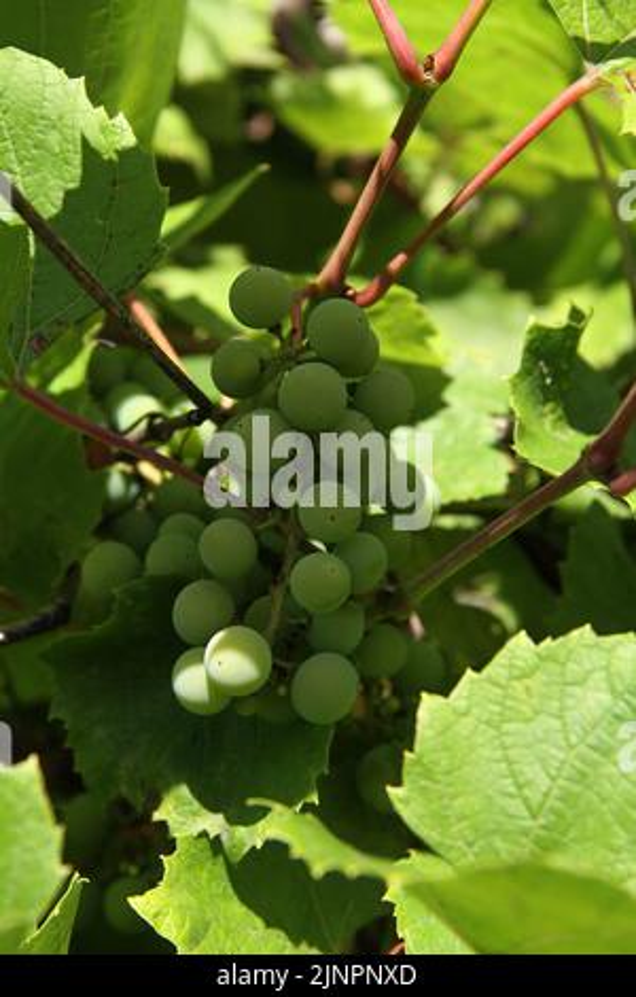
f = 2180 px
Operator: Next: overall length of the grape bunch @ <274, 561>.
Robot: 0.108 m
Operator: How far off is the vine stem @ <478, 185> from the grape bunch @ <274, 561>?
Robot: 0.087 m
Operator: How wide must the gripper open to fit around the unripe green grape @ <342, 338>?
Robot: 0.016 m
Operator: How far does the camera sit from the grape bunch @ <274, 561>?
Robot: 0.447 m
Operator: Any idea how wide the grape bunch @ <274, 561> is?
Robot: 0.061 m
